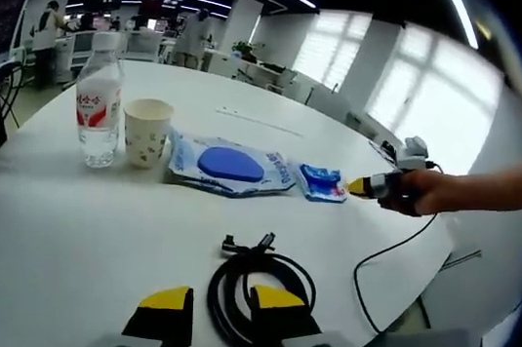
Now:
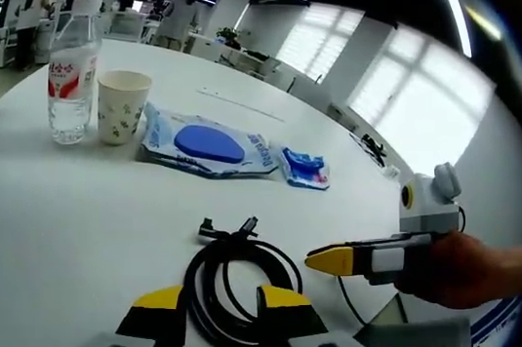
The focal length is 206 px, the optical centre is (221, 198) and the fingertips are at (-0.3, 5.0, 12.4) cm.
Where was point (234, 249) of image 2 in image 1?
[253, 262]
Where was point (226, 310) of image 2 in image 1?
[246, 317]
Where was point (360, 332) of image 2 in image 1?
[373, 340]
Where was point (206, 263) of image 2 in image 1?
[227, 275]
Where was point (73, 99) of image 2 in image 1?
[102, 128]
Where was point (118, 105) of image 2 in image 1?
[144, 133]
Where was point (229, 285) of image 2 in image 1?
[248, 294]
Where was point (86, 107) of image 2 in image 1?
[114, 134]
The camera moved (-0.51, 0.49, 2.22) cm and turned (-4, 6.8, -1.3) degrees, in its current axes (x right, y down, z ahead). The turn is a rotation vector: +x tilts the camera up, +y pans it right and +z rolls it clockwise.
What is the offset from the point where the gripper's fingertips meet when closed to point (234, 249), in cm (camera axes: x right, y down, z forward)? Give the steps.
In image 1: (253, 262)
Lens distortion: small
Without the rotation = (253, 262) rotated by (4, -6.8, 1.3) degrees = (227, 246)
Shift in x = 227 - 234 = -7 px, too small to triangulate
Estimated depth: about 19.2 cm
Right of the camera = (x - centre x) * depth / focal length = (234 - 221) * 19.2 / 206 = 1.2 cm
Down from the camera = (y - centre y) * depth / focal length = (249 - 198) * 19.2 / 206 = 4.8 cm
From the fingertips = (right, down, depth) - fingertips = (1.2, 4.8, 19.2) - (-0.3, 5.0, 12.4) = (1.5, -0.2, 6.8) cm
Between the fingers? no
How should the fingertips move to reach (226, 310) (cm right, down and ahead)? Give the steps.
In image 1: (246, 317)
Lens distortion: too large to triangulate
Estimated depth: about 15.0 cm
Right of the camera: about 0.4 cm
Down from the camera: about 9.1 cm
From the fingertips = (right, down, depth) - fingertips = (0.4, 9.1, 15.0) - (-0.3, 5.0, 12.4) = (0.7, 4.1, 2.6) cm
Between the fingers? no
